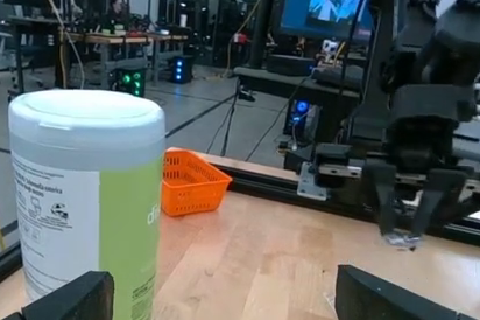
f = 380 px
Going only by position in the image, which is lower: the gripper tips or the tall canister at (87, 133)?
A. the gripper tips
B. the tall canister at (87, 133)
A.
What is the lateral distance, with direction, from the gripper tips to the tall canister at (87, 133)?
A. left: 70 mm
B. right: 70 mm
A.
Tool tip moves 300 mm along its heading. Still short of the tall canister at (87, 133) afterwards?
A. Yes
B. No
B.
